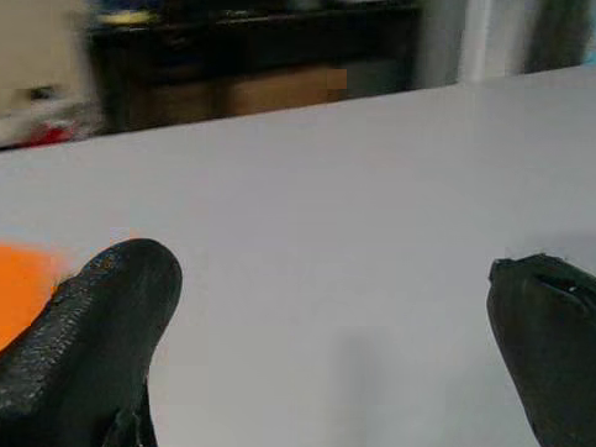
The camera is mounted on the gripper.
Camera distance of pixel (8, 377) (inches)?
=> 2.3 in
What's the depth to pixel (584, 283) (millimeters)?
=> 80 mm
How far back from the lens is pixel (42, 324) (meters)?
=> 0.067 m
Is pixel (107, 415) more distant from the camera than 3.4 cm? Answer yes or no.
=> yes
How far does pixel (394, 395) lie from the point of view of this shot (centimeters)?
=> 24.3 cm
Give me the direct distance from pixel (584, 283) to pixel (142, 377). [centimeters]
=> 7.3 cm
